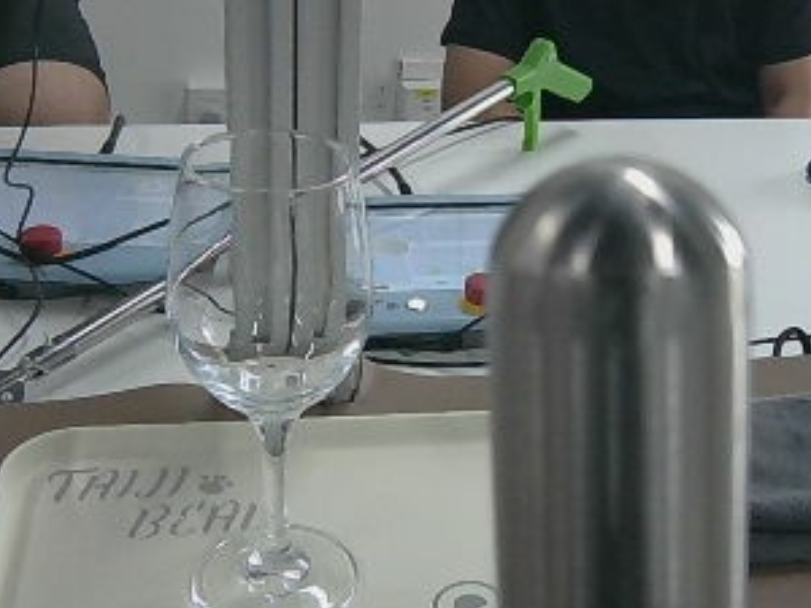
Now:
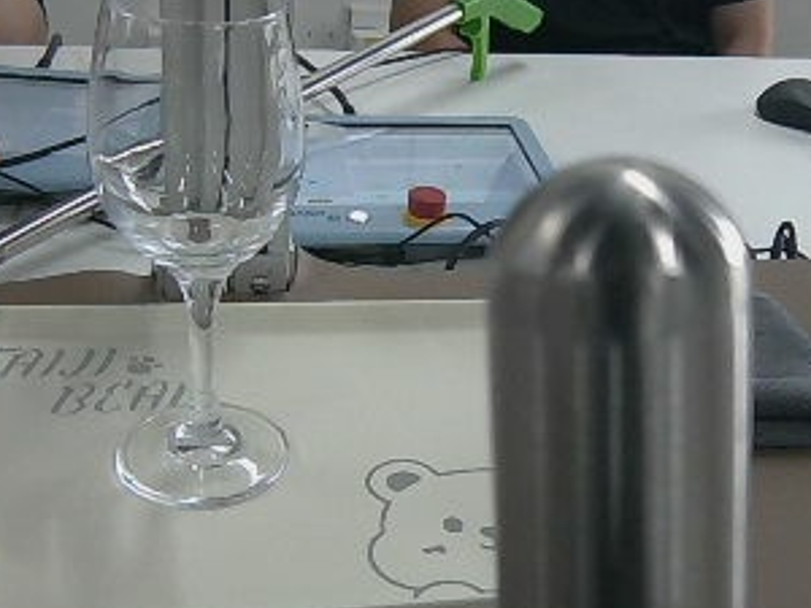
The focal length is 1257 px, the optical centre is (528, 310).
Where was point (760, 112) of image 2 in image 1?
[810, 177]
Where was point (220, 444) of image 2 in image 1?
[291, 570]
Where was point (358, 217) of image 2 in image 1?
[416, 305]
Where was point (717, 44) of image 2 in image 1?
[765, 104]
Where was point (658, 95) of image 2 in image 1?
[709, 162]
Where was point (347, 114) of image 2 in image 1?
[404, 194]
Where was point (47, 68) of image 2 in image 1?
[111, 153]
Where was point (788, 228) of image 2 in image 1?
out of view
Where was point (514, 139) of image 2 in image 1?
hidden
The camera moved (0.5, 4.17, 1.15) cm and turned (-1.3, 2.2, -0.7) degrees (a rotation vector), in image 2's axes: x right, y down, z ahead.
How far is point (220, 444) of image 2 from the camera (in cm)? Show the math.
Match in image 1: (291, 570)
Lens distortion: small
Corrected for the turn = (291, 570) rotated by (1.3, -2.2, 0.7) degrees = (239, 539)
Shift in y = 539 - 444 = 95 px
Pixels from centre = 539 - 310 = 229 px
Depth = (focal length * move down - pixels from centre * move ahead) / shift = (1257 * 4.17 - 229 * 1.15) / 95 = (5241.69 - 263.35) / 95 = 4978.34 / 95 = 52.4 cm
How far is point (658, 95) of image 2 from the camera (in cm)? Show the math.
Match in image 1: (709, 162)
Lens distortion: small
Corrected for the turn = (709, 162) rotated by (1.3, -2.2, 0.7) degrees = (662, 136)
Shift in y = 136 - 95 = 41 px
Pixels from centre = 136 - 310 = -174 px
Depth = (focal length * move down - pixels from centre * move ahead) / shift = (1257 * 4.17 - (-174) * 1.15) / 41 = (5241.69 - (-200.1)) / 41 = 5441.79 / 41 = 132.7 cm
